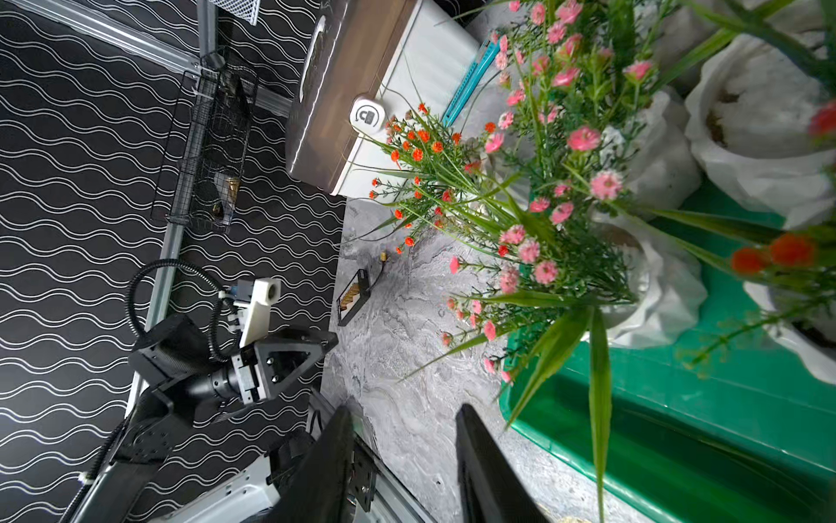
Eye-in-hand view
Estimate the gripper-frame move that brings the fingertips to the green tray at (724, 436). right: 20.6 cm, then down: 9.5 cm, then forward: 6.1 cm
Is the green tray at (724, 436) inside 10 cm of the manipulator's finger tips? no
